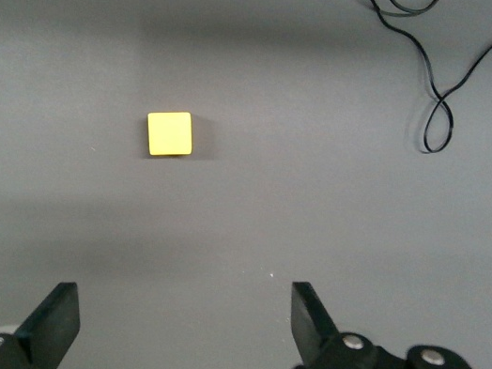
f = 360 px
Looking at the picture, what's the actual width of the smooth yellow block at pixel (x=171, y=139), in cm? 5.0 centimeters
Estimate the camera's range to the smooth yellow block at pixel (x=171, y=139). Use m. 0.434 meters
